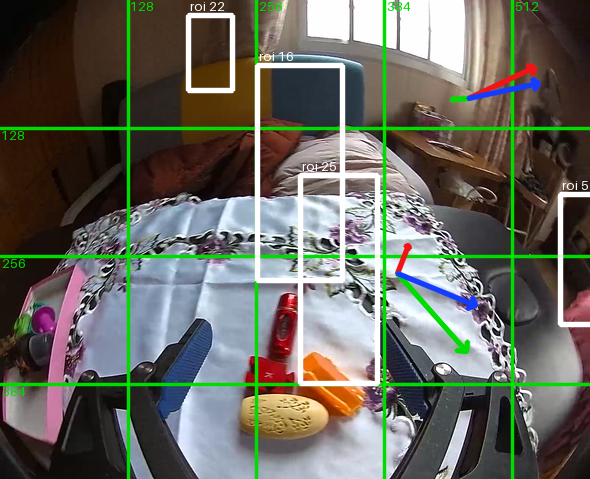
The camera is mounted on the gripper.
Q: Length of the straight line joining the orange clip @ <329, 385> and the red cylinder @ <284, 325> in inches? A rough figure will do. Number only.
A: 3
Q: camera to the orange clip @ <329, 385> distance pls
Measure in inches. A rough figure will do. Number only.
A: 7
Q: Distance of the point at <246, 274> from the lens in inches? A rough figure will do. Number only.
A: 12
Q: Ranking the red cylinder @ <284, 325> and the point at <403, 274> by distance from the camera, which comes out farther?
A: point at <403, 274>
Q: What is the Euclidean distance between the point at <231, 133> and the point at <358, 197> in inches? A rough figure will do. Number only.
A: 24
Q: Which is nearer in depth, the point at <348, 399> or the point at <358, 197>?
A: point at <348, 399>
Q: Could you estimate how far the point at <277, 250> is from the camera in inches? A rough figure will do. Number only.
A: 13
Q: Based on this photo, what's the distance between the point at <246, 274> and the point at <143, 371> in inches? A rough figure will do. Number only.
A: 9
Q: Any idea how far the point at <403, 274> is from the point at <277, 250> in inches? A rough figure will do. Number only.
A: 7
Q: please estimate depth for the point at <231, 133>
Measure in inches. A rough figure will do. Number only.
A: 30
